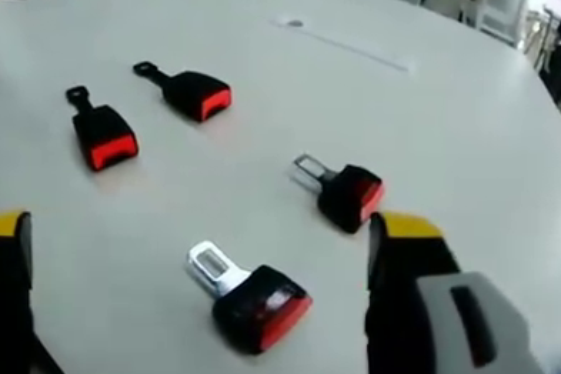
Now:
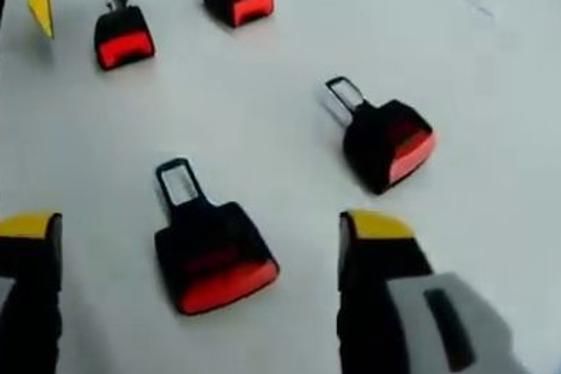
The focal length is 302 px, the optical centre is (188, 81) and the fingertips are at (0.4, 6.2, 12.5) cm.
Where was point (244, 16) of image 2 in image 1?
[209, 111]
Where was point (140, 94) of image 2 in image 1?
[135, 191]
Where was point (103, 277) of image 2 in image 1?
[171, 351]
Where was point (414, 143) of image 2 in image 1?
[372, 193]
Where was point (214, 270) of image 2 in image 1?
[274, 313]
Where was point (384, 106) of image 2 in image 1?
[343, 171]
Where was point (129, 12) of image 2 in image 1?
[103, 112]
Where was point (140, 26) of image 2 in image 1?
[123, 128]
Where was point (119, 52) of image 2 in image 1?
[107, 154]
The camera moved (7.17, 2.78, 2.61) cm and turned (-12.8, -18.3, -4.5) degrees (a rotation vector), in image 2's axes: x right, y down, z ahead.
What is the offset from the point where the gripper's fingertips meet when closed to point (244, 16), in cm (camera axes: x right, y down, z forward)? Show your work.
Match in image 1: (209, 111)
Lens distortion: small
Without the rotation = (209, 111) rotated by (12.8, 18.3, 4.5) degrees = (312, 48)
Parallax in x = 312 - 244 = 68 px
Pixels from centre = 312 - 188 = 124 px
Depth = (focal length * move right - pixels from centre * move ahead) / parallax = (302 * 7.17 - 124 * 2.61) / 68 = (2165.34 - 323.64) / 68 = 1841.7 / 68 = 27.1 cm
Right of the camera: about 5.2 cm
Down from the camera: about -6.1 cm
Offset = (right, down, depth) - fingertips = (5.2, -6.1, 27.1) - (0.4, 6.2, 12.5) = (4.8, -12.3, 14.6) cm
Between the fingers? no
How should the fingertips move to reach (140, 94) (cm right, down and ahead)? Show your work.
Match in image 1: (135, 191)
Lens distortion: small
Without the rotation = (135, 191) rotated by (12.8, 18.3, 4.5) degrees = (227, 118)
Parallax in x = 227 - 140 = 87 px
Pixels from centre = 227 - 188 = 39 px
Depth = (focal length * move right - pixels from centre * move ahead) / parallax = (302 * 7.17 - 39 * 2.61) / 87 = (2165.34 - 101.79) / 87 = 2063.55 / 87 = 23.7 cm
Right of the camera = (x - centre x) * depth / focal length = (140 - 188) * 23.7 / 302 = -3.8 cm
Down from the camera = (y - centre y) * depth / focal length = (94 - 81) * 23.7 / 302 = 1.0 cm
Offset = (right, down, depth) - fingertips = (-3.8, 1.0, 23.7) - (0.4, 6.2, 12.5) = (-4.2, -5.2, 11.2) cm
Between the fingers? no
